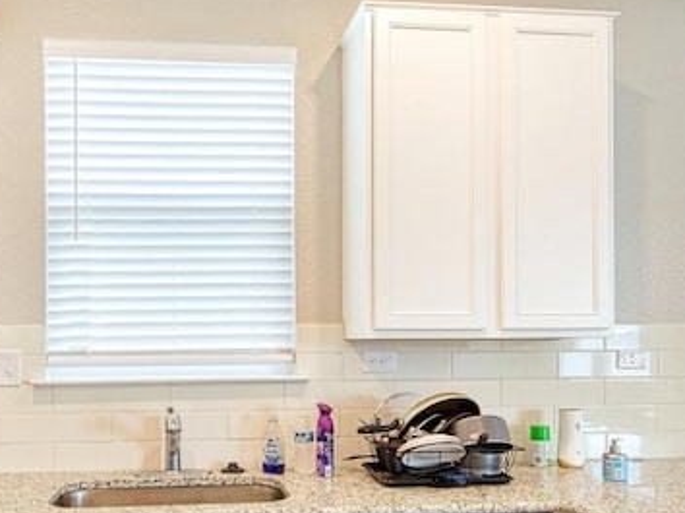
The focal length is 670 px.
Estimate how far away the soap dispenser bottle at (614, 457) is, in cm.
215.6
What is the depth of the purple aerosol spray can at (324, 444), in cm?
224.6
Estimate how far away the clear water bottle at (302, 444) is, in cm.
230.9
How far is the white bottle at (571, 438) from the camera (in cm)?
235.5
